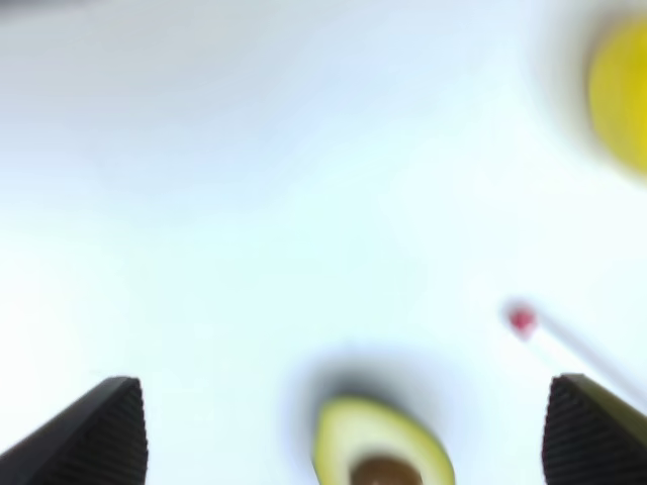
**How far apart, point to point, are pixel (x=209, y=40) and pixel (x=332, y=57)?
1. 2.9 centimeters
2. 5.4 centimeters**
2. 5.4 centimeters

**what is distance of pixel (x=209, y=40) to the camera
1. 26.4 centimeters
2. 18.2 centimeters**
1. 26.4 centimeters

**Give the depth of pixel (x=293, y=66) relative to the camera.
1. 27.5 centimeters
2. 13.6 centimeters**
1. 27.5 centimeters

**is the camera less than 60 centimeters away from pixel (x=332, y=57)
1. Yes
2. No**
1. Yes

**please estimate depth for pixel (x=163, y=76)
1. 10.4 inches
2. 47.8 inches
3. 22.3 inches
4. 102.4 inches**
1. 10.4 inches

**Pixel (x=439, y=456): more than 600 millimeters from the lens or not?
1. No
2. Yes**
1. No

